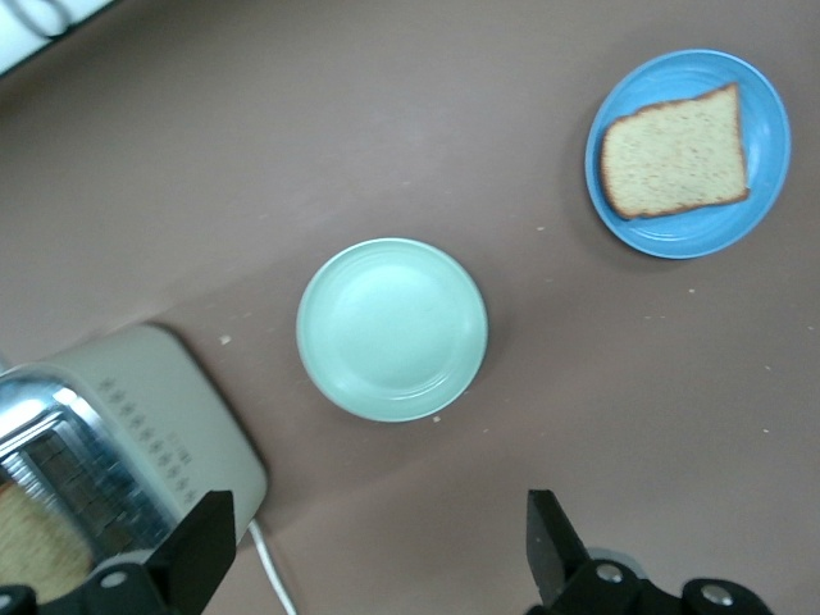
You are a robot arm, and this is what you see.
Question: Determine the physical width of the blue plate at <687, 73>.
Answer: Something like 19.2 cm.

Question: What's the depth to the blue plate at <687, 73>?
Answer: Maybe 48.3 cm.

